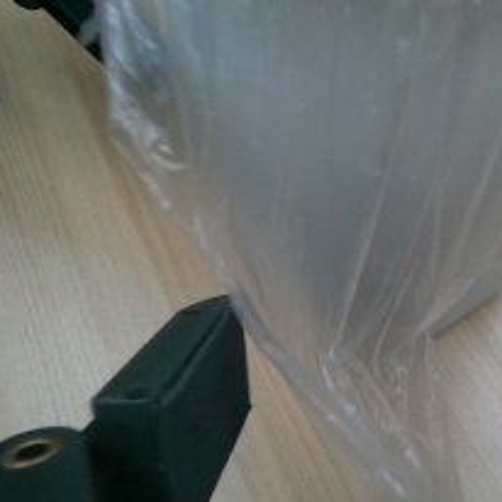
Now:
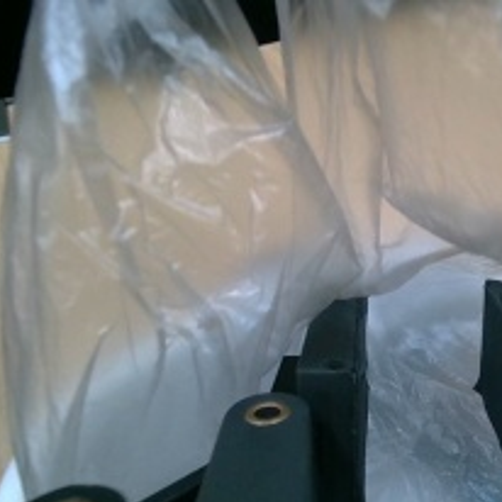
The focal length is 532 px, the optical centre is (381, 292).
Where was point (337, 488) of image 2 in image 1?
on the gripper
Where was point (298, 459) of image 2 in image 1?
on the gripper
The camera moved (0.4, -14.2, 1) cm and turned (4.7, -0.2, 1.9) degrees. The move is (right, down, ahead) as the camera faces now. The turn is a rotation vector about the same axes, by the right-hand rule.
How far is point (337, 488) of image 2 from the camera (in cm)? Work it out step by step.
Match in image 1: it moves with the camera, so can't triangulate
Depth: about 7.2 cm
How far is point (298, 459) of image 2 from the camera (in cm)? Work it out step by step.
Match in image 1: it moves with the camera, so can't triangulate
Depth: about 6.0 cm
